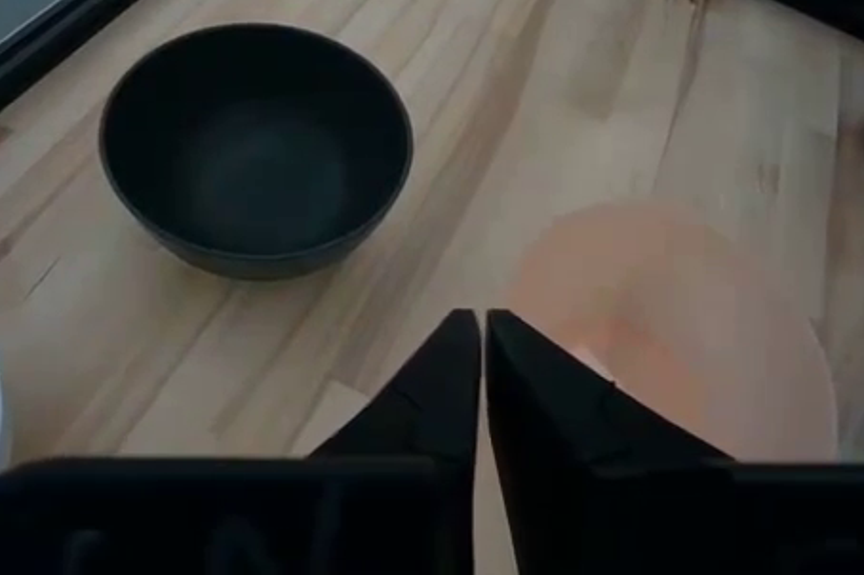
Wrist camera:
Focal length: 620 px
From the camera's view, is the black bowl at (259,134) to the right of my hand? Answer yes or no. No
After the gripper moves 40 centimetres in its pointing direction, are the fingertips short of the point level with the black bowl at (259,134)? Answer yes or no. No
